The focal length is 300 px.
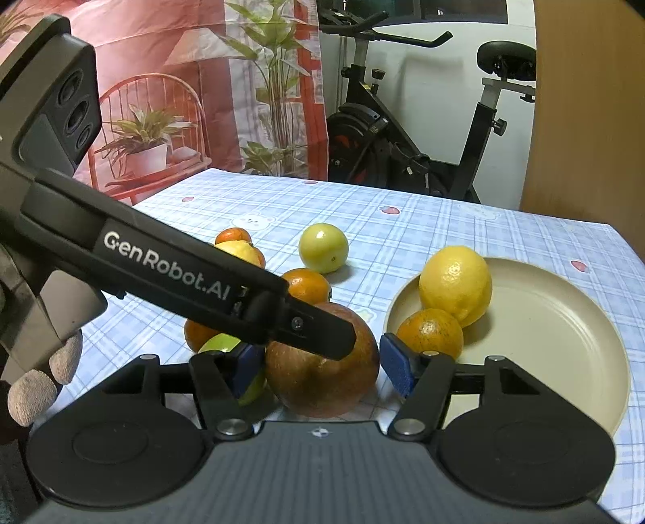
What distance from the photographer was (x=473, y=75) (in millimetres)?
862

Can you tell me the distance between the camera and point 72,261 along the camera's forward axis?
5.3 centimetres

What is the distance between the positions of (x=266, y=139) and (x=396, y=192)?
723 mm

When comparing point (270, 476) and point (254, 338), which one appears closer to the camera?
point (270, 476)

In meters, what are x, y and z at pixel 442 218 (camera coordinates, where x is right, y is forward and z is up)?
(0.158, 0.367, 0.064)

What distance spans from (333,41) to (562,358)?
162.1 centimetres

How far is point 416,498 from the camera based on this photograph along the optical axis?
0.037 meters

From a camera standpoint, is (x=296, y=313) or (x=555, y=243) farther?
(x=555, y=243)

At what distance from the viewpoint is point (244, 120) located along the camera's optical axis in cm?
92.1

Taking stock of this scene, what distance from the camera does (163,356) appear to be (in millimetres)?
207

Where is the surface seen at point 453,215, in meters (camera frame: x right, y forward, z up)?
(0.178, 0.374, 0.071)

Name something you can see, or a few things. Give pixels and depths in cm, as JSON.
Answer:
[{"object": "plate", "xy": [556, 335], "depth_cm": 18.1}, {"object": "exercise bike", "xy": [403, 132], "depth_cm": 98.3}]

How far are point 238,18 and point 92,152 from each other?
626 mm

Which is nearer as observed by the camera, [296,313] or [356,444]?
[356,444]

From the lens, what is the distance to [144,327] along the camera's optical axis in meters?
0.233

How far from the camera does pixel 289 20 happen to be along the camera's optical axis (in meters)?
0.804

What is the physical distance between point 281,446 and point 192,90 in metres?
1.005

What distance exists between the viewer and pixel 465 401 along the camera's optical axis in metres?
0.145
